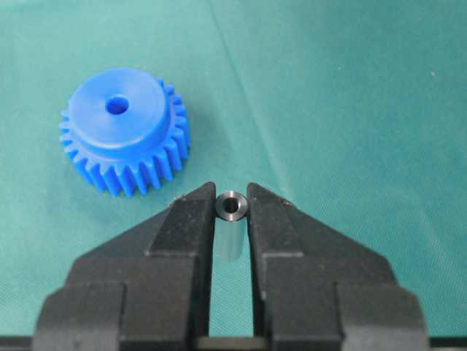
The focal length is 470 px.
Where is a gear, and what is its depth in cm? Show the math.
Location: (124, 131)
Edges: (60, 141), (188, 123)
Apparent span = √((188 − 60)² + (141 − 123)²) = 129 px
Physical span ≈ 7.8 cm
Distance from the camera = focal length × physical span ÷ apparent span = 470 × 7.8 ÷ 129 = 28.4 cm
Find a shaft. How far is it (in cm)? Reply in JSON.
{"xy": [231, 207], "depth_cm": 14.5}
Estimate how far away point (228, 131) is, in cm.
32.6
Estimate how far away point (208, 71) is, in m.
0.351
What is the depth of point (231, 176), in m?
0.309
